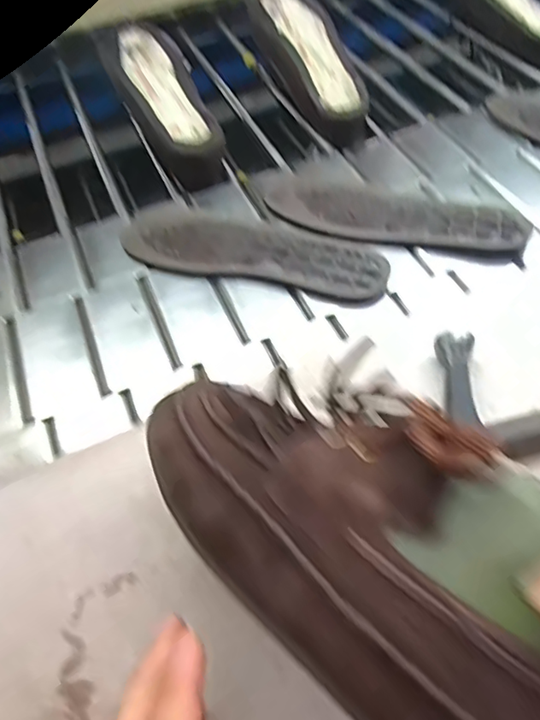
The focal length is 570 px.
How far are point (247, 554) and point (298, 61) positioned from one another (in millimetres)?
661

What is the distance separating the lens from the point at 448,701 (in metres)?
0.173

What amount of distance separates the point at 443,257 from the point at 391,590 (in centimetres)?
42.2

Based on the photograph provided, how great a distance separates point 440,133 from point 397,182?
10.8 cm

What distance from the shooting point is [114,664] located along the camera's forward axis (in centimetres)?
30.2

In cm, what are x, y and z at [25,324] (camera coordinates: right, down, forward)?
(-22.6, -3.3, 52.9)

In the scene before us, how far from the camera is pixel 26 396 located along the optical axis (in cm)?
48.3

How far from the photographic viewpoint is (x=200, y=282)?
0.550 meters

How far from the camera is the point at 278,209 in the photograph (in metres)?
0.598

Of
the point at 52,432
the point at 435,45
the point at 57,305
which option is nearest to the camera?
the point at 52,432

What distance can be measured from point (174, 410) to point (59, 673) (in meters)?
0.157

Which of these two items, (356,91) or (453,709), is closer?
(453,709)

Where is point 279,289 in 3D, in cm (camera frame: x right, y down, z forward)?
(0.9, -6.6, 53.8)

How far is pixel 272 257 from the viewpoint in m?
0.553

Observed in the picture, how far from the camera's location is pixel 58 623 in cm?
31.4

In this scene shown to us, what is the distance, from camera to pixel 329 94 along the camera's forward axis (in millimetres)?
684

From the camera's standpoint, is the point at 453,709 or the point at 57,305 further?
the point at 57,305

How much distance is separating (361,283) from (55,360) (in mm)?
285

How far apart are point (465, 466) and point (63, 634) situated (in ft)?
0.791

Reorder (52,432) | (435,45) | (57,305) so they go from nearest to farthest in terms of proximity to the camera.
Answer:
(52,432), (57,305), (435,45)

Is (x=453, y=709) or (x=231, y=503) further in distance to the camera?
(x=231, y=503)

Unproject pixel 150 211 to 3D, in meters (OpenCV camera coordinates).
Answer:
(-0.129, -0.161, 0.621)

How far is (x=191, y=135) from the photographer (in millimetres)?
635
